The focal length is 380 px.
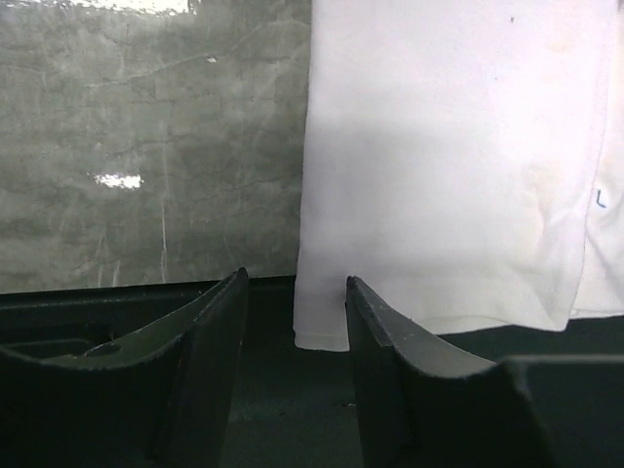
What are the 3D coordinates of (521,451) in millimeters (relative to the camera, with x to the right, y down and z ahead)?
(18, 19, 32)

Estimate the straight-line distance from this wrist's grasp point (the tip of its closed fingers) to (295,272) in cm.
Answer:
0.9

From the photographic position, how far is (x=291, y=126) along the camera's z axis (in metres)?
0.138

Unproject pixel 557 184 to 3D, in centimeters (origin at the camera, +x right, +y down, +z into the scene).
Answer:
(10.6, -2.2, 16.3)

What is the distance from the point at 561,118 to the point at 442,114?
5.6 centimetres

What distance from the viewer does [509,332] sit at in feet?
0.640

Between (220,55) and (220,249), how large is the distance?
0.224 ft

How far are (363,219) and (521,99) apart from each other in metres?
0.081

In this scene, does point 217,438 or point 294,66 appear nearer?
point 217,438

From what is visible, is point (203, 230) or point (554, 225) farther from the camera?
point (554, 225)

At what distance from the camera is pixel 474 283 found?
171 millimetres

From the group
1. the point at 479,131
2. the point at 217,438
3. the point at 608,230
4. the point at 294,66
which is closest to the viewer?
the point at 217,438

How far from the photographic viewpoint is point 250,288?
154 millimetres

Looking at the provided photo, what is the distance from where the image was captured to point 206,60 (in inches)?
4.89

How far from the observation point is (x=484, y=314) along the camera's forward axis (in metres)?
0.175

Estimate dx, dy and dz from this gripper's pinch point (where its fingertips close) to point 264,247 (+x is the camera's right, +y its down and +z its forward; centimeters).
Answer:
(-1.2, -1.3, 0.1)

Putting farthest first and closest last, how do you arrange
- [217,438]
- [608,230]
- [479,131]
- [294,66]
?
[608,230] → [479,131] → [294,66] → [217,438]

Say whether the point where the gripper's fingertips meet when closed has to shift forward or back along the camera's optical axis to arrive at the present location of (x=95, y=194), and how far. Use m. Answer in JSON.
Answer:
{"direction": "back", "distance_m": 0.020}

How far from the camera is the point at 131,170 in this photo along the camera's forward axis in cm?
13.0

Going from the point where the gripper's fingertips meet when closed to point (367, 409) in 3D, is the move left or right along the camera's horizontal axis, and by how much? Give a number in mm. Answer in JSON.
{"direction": "right", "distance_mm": 20}

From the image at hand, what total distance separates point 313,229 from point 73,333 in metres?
0.095

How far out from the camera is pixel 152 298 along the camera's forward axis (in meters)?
0.145

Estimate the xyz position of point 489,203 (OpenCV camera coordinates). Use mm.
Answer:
(76, -14, 162)

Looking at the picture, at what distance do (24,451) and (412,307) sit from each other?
14.9cm

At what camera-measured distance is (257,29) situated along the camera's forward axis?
12.5cm

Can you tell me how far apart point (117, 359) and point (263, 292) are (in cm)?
9.1

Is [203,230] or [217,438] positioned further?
[203,230]
